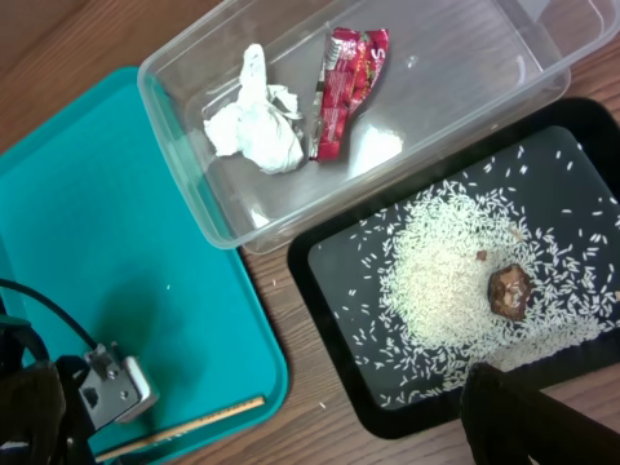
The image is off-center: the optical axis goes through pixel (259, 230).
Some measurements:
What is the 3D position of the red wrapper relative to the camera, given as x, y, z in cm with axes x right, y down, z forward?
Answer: (8.8, -16.4, 37.9)
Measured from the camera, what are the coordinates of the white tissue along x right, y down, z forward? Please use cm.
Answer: (-0.8, -9.6, 39.1)
